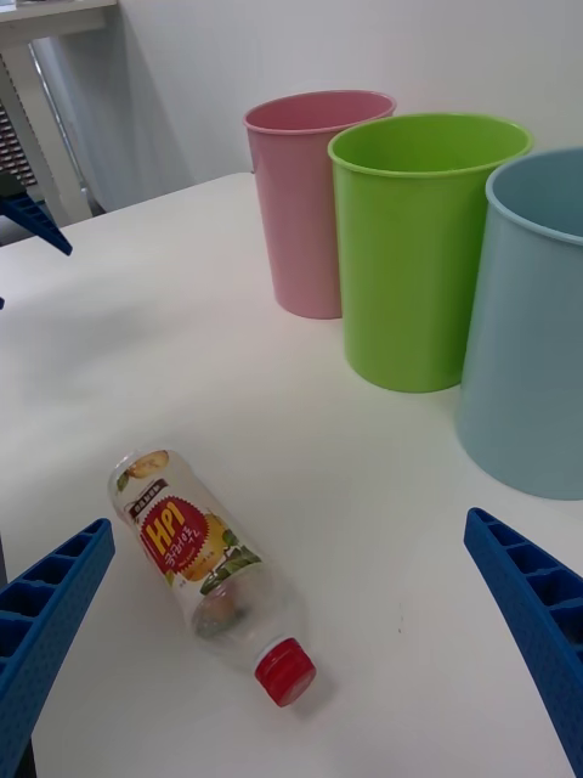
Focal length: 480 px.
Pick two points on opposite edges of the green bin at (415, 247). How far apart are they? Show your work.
True size ≈ 27.2 cm
Opposite edges: (427, 114), (449, 387)
Size in the image = √((449 − 427)² + (387 − 114)²) = 274 px
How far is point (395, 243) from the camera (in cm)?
39.9
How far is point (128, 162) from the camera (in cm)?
190.6
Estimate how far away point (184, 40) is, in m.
1.099
